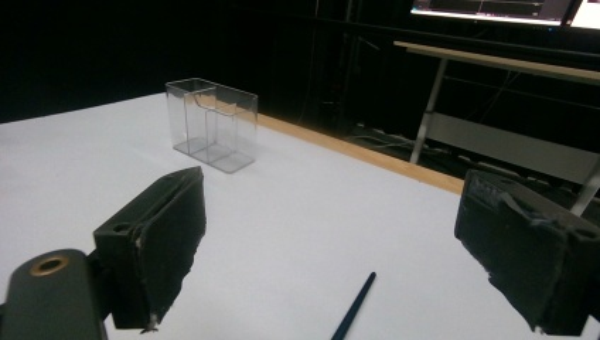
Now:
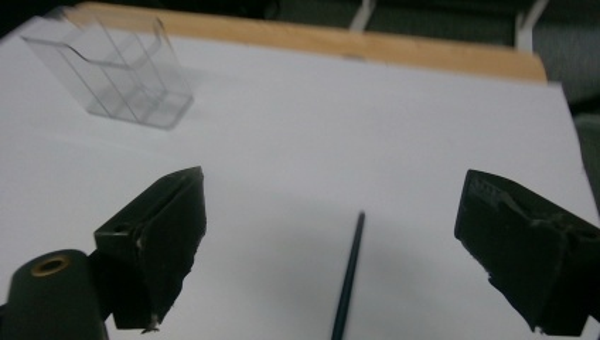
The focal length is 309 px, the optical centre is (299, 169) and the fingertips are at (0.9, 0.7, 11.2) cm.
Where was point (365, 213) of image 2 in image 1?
[376, 273]
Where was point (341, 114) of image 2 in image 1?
[371, 201]
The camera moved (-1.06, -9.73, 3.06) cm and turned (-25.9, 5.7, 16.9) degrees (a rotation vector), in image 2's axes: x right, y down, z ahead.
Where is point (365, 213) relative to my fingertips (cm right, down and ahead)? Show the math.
Match in image 1: (376, 273)
Lens distortion: small
Without the rotation = (376, 273) rotated by (25.9, -5.7, -16.9) degrees = (347, 110)
Parallax in y = 110 - 213 = -103 px
Pixels from centre = 110 - 169 = -59 px
Depth = (focal length × move down - pixels from centre × move ahead) / parallax = (309 × (-9.73) - (-59) × 3.06) / (-103) = (-3006.57 - (-180.54)) / (-103) = -2826.03 / (-103) = 27.4 cm
Right of the camera = (x - centre x) × depth / focal length = (365 - 299) × 27.4 / 309 = 5.9 cm
Down from the camera = (y - centre y) × depth / focal length = (213 - 169) × 27.4 / 309 = 3.9 cm
Offset = (right, down, depth) - fingertips = (5.9, 3.9, 27.4) - (0.9, 0.7, 11.2) = (5.0, 3.2, 16.2) cm
Between the fingers? no
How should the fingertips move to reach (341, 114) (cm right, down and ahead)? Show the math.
Match in image 1: (371, 201)
Lens distortion: small
Without the rotation = (371, 201) rotated by (25.9, -5.7, -16.9) degrees = (328, 40)
Parallax in y = 40 - 114 = -74 px
Pixels from centre = 40 - 169 = -129 px
Depth = (focal length × move down - pixels from centre × move ahead) / parallax = (309 × (-9.73) - (-129) × 3.06) / (-74) = (-3006.57 - (-394.74)) / (-74) = -2611.83 / (-74) = 35.3 cm
Right of the camera = (x - centre x) × depth / focal length = (341 - 299) × 35.3 / 309 = 4.8 cm
Down from the camera = (y - centre y) × depth / focal length = (114 - 169) × 35.3 / 309 = -6.3 cm
Offset = (right, down, depth) - fingertips = (4.8, -6.3, 35.3) - (0.9, 0.7, 11.2) = (3.9, -7.0, 24.1) cm
Between the fingers? no
